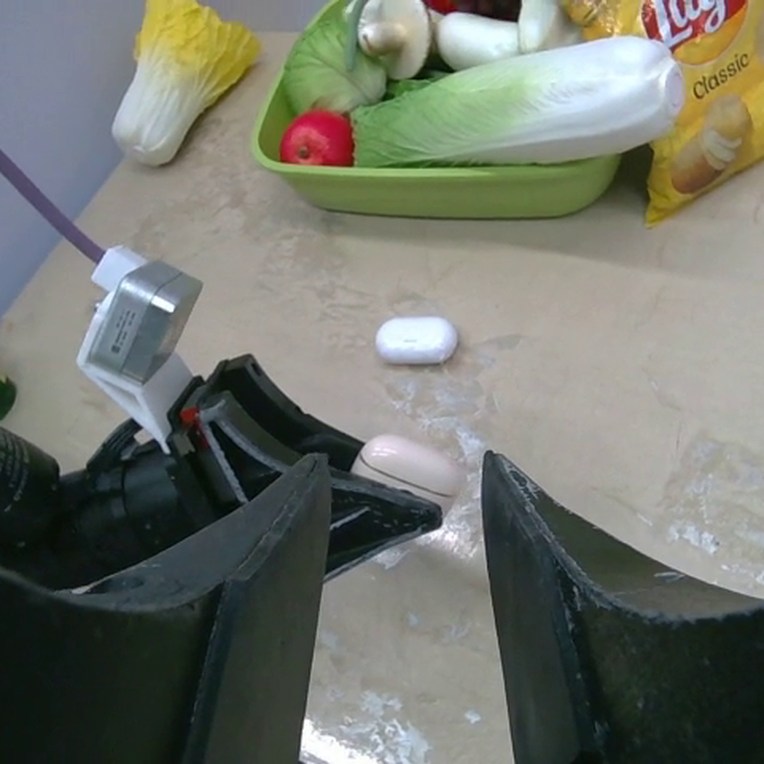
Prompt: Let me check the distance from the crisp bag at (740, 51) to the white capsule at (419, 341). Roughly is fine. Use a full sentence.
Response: The actual distance between the crisp bag at (740, 51) and the white capsule at (419, 341) is close to 0.32 metres.

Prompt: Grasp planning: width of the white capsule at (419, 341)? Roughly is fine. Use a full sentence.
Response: The white capsule at (419, 341) is approximately 0.04 metres in width.

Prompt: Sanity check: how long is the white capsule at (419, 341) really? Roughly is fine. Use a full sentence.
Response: End to end, the white capsule at (419, 341) spans about 0.07 metres.

